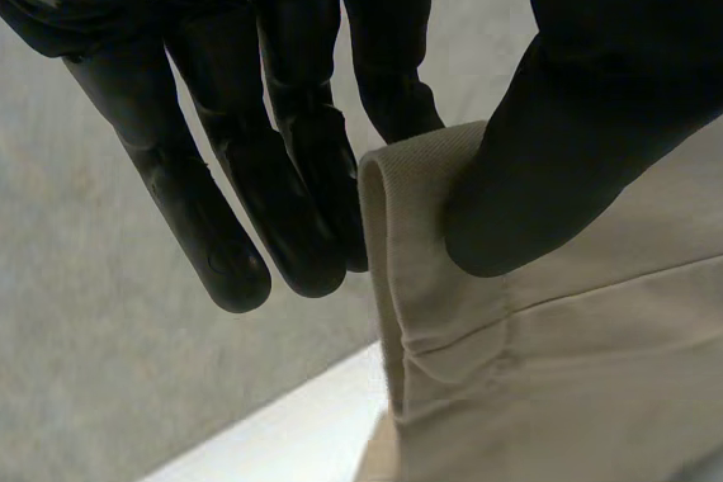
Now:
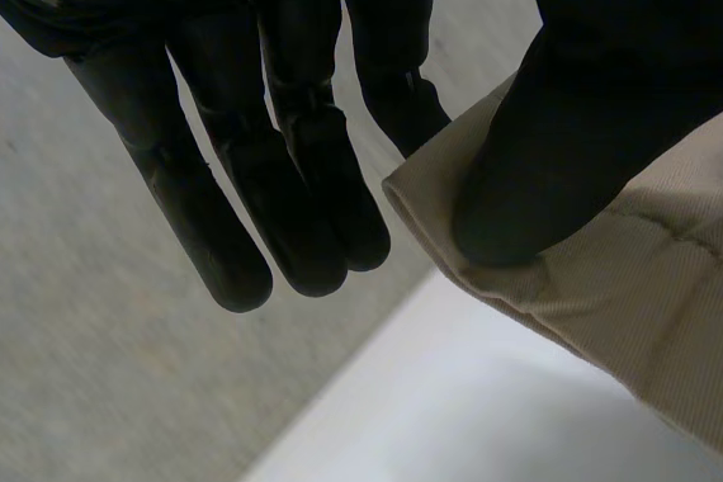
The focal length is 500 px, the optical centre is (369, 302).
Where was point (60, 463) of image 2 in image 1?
[50, 415]
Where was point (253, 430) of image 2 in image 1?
[188, 429]
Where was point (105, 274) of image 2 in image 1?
[127, 301]
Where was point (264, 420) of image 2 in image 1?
[198, 425]
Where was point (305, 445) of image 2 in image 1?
[224, 451]
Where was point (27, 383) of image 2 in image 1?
[48, 356]
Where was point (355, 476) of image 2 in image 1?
[254, 479]
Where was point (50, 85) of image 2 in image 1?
[135, 173]
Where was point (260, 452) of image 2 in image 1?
[188, 445]
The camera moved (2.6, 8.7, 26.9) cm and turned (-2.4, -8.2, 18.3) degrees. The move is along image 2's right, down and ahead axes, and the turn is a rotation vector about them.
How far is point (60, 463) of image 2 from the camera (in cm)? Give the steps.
Match in image 1: (50, 415)
Lens distortion: small
With the camera's turn undone = (50, 415) rotated by (2.4, 8.2, -18.3) degrees = (188, 462)
Parallax in x = 188 - 60 = 128 px
Pixels from centre = 188 - 369 = -181 px
Depth = (focal length × move right - pixels from centre × move ahead) / parallax = (500 × 2.6 - (-181) × 26.9) / 128 = (1300 - (-4868.9)) / 128 = 6168.9 / 128 = 48.2 cm
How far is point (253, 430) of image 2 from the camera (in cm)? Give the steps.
Match in image 1: (188, 429)
Lens distortion: small
With the camera's turn undone = (188, 429) rotated by (2.4, 8.2, -18.3) degrees = (309, 440)
Parallax in x = 309 - 253 = 56 px
Pixels from centre = 309 - 369 = -60 px
Depth = (focal length × move right - pixels from centre × move ahead) / parallax = (500 × 2.6 - (-60) × 26.9) / 56 = (1300 - (-1614)) / 56 = 2914 / 56 = 52.0 cm
